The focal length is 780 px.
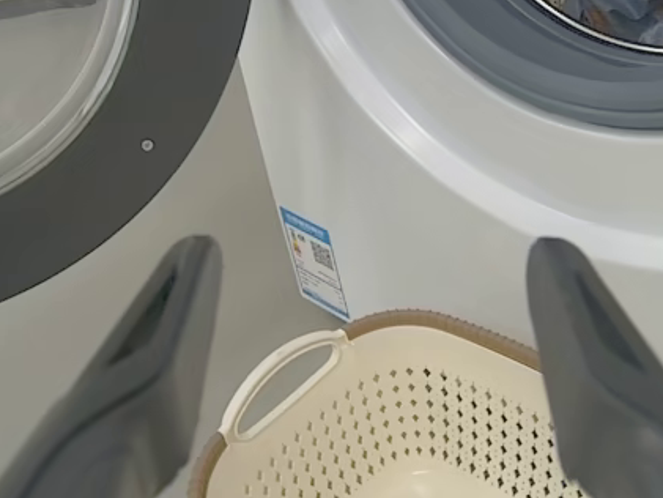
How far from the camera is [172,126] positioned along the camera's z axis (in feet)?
1.611

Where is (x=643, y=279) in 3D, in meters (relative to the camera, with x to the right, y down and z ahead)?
(0.172, 0.016, 0.428)

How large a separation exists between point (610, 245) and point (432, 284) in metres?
0.161

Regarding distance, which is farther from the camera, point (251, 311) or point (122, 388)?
point (251, 311)

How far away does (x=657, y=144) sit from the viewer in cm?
39.4

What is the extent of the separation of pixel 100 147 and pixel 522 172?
260 millimetres

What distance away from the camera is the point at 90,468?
73 mm

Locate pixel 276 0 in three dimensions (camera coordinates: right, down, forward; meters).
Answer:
(-0.039, -0.174, 0.523)

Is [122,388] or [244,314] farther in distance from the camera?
[244,314]

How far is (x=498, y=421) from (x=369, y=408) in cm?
9.2

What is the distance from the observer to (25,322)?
78.0 cm

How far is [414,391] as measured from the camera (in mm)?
582

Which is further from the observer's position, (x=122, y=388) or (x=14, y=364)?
(x=14, y=364)

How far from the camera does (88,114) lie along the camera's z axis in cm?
45.6

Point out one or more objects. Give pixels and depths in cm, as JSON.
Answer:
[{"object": "basket", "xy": [366, 467], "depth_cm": 59.9}]

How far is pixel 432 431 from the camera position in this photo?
597 mm

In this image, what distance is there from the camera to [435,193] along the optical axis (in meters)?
0.513

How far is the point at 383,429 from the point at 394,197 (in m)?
0.174
